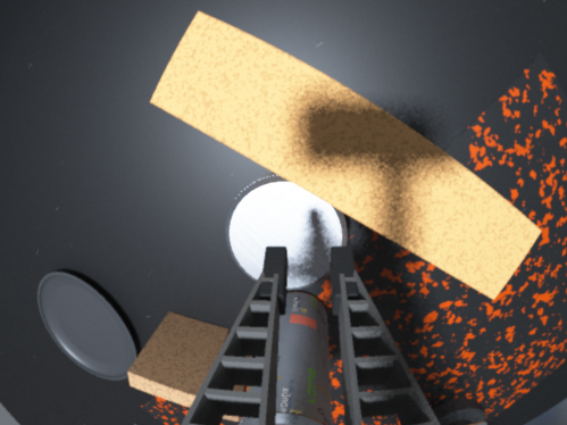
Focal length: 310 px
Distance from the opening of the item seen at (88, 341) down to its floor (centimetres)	0.9
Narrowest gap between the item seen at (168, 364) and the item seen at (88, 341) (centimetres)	4.7
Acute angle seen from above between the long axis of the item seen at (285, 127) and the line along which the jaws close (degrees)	30
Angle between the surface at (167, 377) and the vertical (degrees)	0
